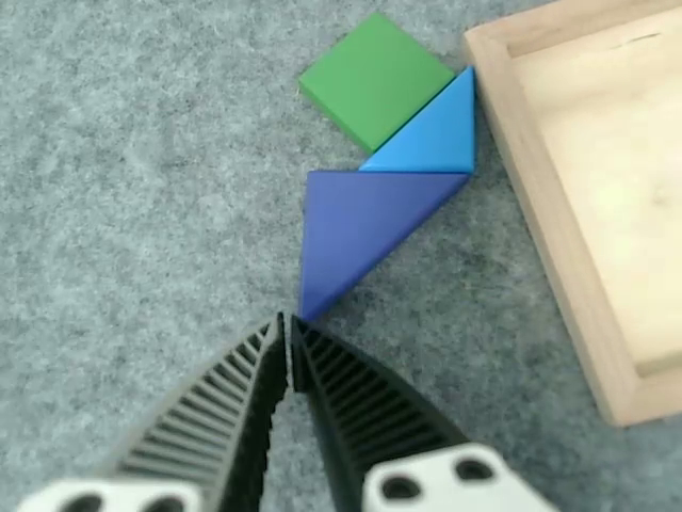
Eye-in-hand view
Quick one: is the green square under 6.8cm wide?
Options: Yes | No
Yes
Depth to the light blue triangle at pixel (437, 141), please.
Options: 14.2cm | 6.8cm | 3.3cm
14.2cm
